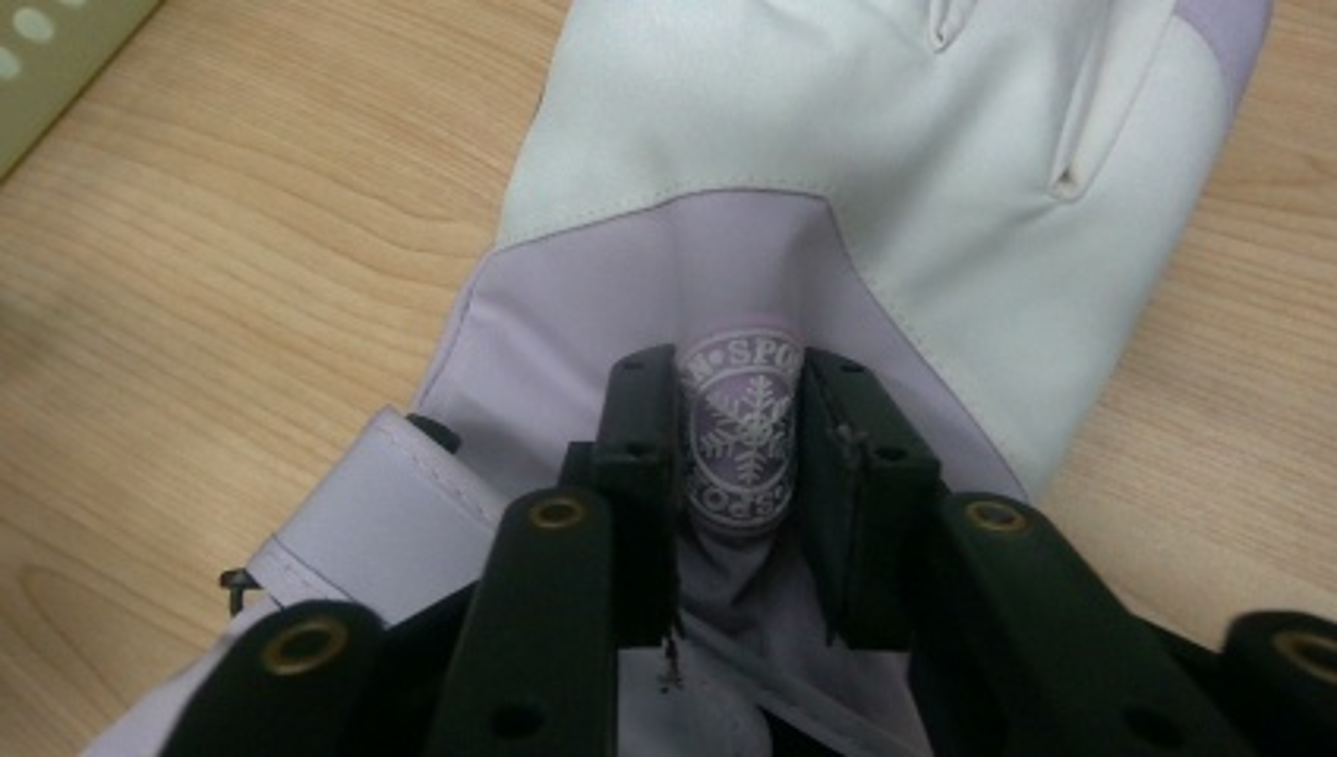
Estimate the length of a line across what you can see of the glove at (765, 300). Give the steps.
Physical size ≈ 11.7 cm
Opposite edges: (516, 177), (1065, 448)
Size in pixels = √((1065 − 516)² + (448 − 177)²) = 612 px
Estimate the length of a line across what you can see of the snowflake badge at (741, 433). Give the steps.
Physical size ≈ 2.8 cm
Opposite edges: (741, 332), (741, 531)
Size in pixels = 531 − 332 = 199 px
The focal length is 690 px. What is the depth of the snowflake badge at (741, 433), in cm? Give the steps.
Distance = focal length × physical size ÷ size in pixels = 690 × 2.8 ÷ 199 = 9.7 cm
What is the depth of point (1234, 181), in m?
0.161
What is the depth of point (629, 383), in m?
0.096
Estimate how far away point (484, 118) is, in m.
0.199
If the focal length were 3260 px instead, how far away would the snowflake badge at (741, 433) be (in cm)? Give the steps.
Distance = focal length × physical size ÷ size in pixels = 3260 × 2.8 ÷ 199 = 45.9 cm
